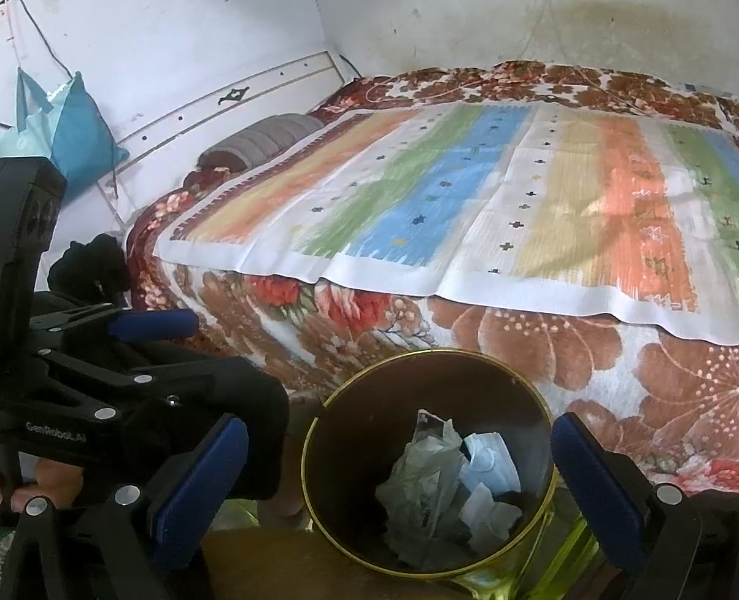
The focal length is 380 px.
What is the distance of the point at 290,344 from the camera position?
60.1 centimetres

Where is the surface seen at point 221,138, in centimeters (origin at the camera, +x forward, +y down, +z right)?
(117.7, -56.8, -53.0)

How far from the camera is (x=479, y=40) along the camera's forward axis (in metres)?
1.16

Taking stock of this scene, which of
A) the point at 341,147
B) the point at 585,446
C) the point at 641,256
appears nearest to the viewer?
the point at 585,446

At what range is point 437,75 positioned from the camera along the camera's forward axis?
4.205ft

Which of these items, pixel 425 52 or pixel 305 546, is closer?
pixel 305 546

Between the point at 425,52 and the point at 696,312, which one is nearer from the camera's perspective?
the point at 696,312

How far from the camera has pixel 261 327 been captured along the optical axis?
2.016 ft

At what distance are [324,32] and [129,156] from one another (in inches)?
42.85

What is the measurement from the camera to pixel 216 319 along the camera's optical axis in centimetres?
70.9

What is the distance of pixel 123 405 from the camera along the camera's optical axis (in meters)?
0.11

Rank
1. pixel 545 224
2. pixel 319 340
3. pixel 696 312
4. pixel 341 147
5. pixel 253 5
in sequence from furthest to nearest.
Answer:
pixel 253 5 > pixel 341 147 > pixel 319 340 > pixel 545 224 > pixel 696 312

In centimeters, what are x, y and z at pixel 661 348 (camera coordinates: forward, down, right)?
(27.4, 4.3, 27.3)

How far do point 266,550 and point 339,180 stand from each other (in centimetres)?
63.9

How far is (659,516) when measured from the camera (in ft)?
0.18

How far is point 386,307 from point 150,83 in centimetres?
117.6

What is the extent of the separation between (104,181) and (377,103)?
3.199ft

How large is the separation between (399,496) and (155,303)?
702 mm

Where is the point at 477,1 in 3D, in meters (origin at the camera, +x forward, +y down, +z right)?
(1.049, -1.134, 0.378)

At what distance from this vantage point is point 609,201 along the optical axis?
18.30 inches

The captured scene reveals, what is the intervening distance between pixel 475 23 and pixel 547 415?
1.44 m

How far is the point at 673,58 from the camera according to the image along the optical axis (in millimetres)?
757

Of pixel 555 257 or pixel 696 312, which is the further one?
pixel 555 257
